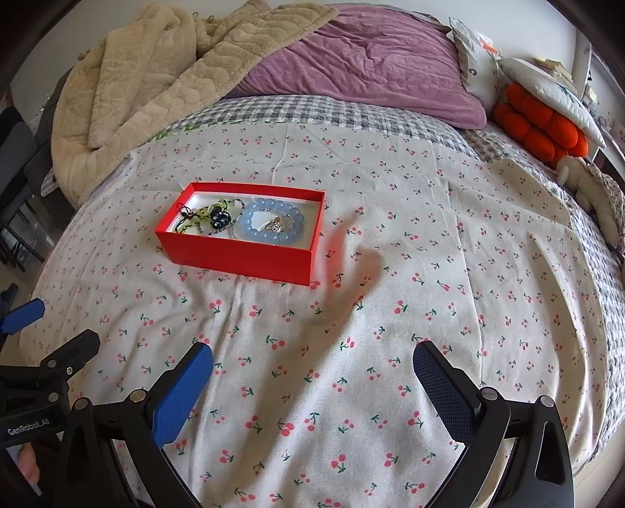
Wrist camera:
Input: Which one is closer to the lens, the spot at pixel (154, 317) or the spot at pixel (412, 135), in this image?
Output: The spot at pixel (154, 317)
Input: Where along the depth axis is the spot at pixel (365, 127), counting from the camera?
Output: About 41.0 cm
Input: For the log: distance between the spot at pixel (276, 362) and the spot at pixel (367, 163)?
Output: About 34.9 cm
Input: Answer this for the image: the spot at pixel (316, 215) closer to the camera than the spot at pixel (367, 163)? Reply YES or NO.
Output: YES
